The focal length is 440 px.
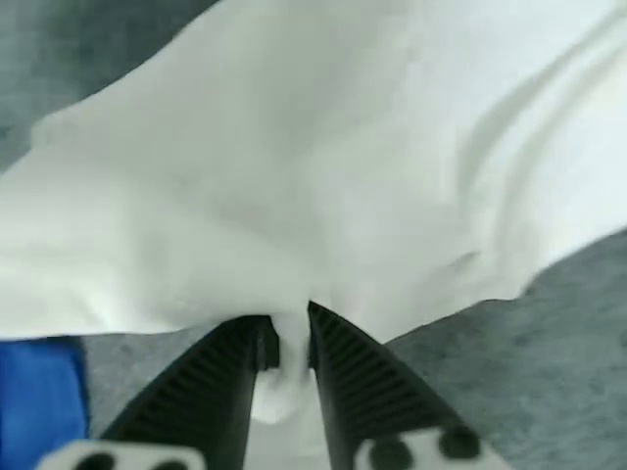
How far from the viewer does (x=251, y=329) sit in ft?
0.400

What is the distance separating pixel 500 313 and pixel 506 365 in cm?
3.0

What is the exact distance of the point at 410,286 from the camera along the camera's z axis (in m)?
0.177

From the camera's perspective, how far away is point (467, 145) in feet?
0.535

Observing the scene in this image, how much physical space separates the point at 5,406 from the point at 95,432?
0.042 meters

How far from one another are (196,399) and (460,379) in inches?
5.96

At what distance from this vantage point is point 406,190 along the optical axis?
0.551ft

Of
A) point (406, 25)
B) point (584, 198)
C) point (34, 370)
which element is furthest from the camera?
point (34, 370)

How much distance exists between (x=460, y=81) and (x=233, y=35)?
0.079 meters

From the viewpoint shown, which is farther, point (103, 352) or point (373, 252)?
point (103, 352)

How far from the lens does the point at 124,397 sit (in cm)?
20.8

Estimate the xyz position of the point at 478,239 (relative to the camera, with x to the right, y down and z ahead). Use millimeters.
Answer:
(66, 1, 175)

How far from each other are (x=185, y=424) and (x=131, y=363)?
0.126m

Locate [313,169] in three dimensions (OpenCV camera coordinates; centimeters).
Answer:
(0.0, -2.5, 16.4)

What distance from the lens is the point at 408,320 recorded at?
7.47 inches

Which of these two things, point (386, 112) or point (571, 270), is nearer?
point (386, 112)

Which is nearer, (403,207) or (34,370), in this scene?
(403,207)

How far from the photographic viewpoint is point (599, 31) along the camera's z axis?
145mm

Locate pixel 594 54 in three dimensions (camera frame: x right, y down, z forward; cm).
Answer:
(9.5, -6.1, 14.8)

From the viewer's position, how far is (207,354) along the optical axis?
10.9 centimetres

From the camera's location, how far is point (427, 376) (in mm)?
208

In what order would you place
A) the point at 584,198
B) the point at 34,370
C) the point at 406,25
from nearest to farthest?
the point at 406,25 < the point at 584,198 < the point at 34,370
